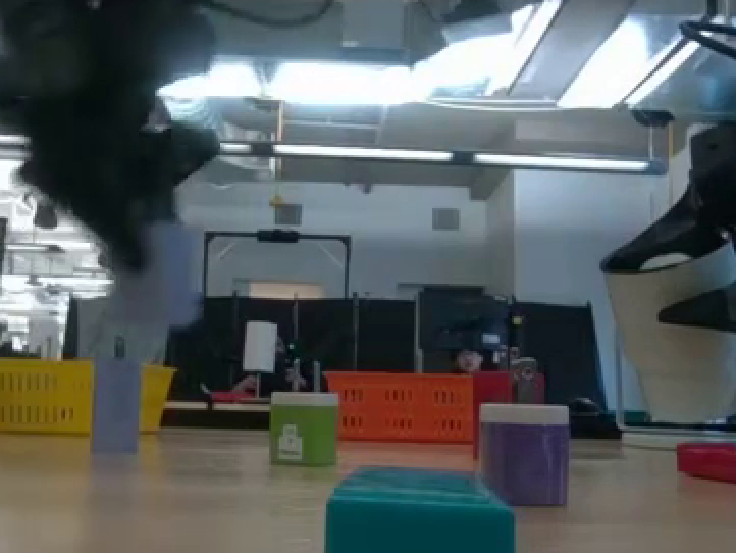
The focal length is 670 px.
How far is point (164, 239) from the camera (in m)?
0.39
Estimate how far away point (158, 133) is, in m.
0.41
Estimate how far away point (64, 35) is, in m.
0.36
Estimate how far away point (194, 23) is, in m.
0.35
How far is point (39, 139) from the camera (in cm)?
34.0
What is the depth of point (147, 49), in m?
0.34
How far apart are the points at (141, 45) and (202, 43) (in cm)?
3.5
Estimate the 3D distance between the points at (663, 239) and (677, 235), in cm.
1.3
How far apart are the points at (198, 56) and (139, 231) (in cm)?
9.8
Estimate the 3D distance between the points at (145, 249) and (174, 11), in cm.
12.2
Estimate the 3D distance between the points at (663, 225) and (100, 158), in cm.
38.3
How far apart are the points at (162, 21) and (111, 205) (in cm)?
9.6
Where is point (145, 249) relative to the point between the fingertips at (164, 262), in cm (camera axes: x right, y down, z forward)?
-0.5, -0.5, -1.7
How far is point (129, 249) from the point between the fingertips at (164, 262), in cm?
2.2
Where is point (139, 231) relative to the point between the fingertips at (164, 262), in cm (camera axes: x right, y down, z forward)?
-0.8, -1.4, -2.0
